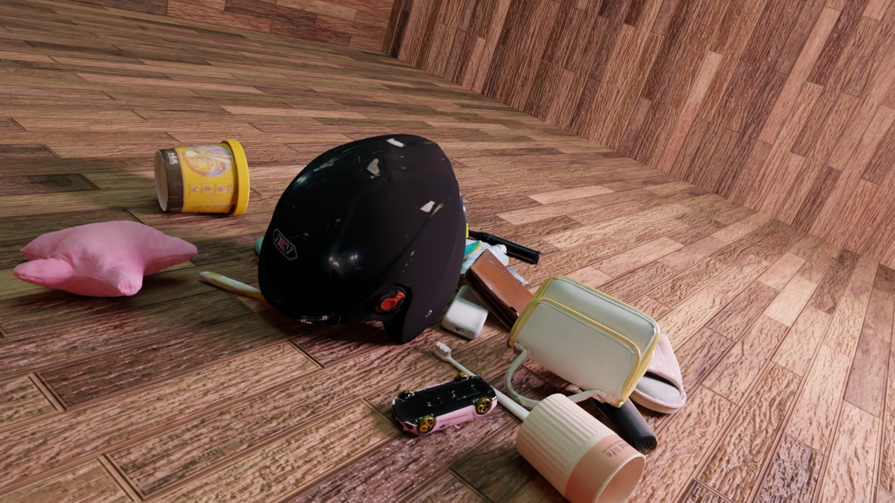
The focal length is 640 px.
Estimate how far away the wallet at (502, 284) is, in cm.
97.8
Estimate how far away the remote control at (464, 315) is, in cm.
94.3
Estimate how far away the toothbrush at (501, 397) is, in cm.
78.1
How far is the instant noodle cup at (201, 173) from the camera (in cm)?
97.4
